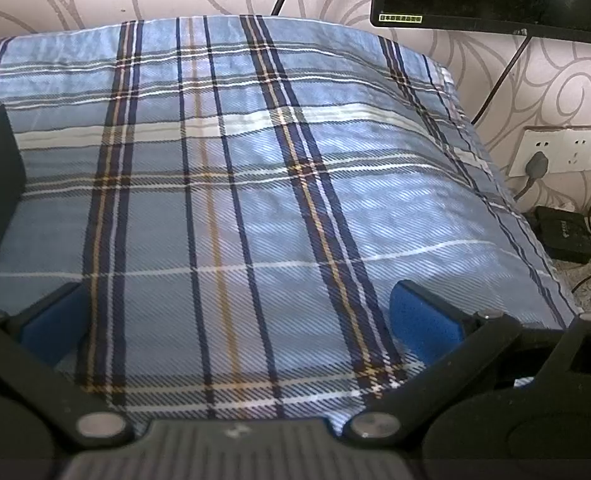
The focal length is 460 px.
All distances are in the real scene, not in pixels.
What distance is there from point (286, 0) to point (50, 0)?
0.799ft

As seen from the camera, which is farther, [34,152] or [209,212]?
[34,152]

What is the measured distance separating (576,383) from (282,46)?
268 millimetres

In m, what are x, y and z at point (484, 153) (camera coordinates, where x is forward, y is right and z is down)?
(0.301, 0.132, -0.056)

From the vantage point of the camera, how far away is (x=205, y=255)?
0.17 metres

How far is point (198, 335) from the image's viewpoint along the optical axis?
14.8 centimetres

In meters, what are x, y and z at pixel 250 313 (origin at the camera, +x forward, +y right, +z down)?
(0.155, -0.015, 0.025)

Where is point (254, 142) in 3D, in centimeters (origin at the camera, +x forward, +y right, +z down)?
(21.8, -1.9, -4.6)

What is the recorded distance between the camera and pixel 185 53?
0.889ft

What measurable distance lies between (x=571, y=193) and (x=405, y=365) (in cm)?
73.5

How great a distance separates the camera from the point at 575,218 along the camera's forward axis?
695mm

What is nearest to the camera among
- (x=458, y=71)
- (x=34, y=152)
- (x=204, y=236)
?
(x=204, y=236)

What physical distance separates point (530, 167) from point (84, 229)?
652 mm

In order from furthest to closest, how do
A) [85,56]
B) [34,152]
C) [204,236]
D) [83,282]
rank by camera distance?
1. [85,56]
2. [34,152]
3. [204,236]
4. [83,282]

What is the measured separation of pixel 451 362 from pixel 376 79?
0.24 meters

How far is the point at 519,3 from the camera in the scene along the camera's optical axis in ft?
1.25

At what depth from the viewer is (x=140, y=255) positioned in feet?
0.55

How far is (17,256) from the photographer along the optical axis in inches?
6.36

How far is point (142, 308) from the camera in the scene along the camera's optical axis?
0.501 feet

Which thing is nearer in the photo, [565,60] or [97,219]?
[97,219]

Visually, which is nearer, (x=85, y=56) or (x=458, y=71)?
(x=85, y=56)

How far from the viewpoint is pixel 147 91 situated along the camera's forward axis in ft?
0.81

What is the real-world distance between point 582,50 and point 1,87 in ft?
2.19
